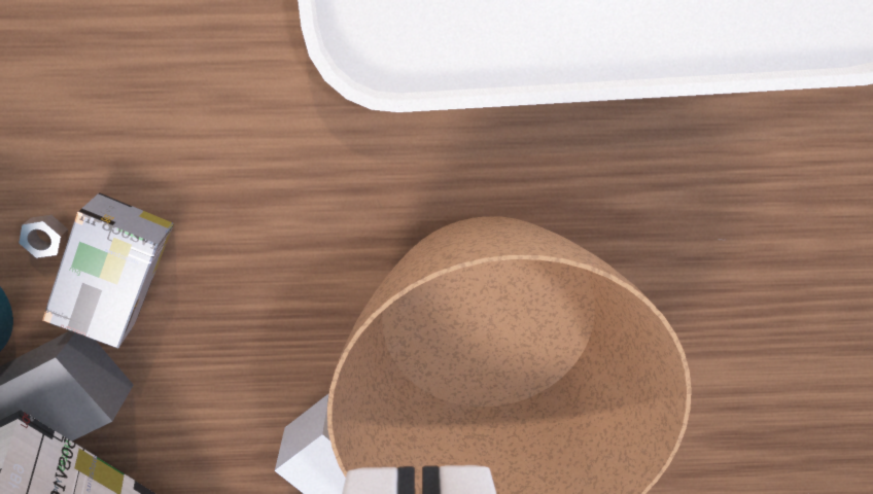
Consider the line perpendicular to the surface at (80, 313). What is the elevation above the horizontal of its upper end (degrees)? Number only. 90
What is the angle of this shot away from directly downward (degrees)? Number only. 25
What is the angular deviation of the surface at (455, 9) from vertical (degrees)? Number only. 90
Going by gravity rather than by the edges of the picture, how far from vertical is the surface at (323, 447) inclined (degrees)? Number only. 90
